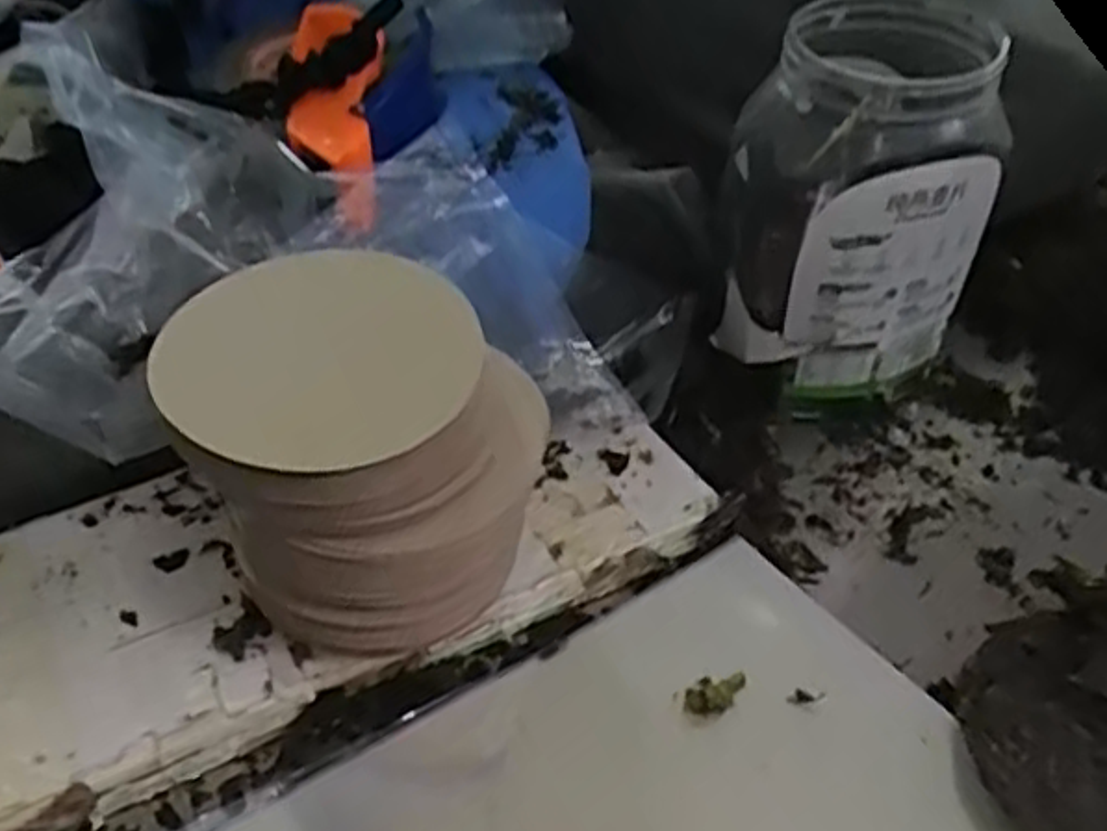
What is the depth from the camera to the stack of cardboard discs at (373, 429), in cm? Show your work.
Opposite edges: (261, 262), (454, 635)
Physical size across the line of sight: about 19.3 cm
Size in pixels = sqrt((454 - 261)^2 + (635 - 262)^2) = 420 px
Focal length: about 1070 px
Depth = focal length * physical size / size in pixels = 1070 * 19.3 / 420 = 49.2 cm
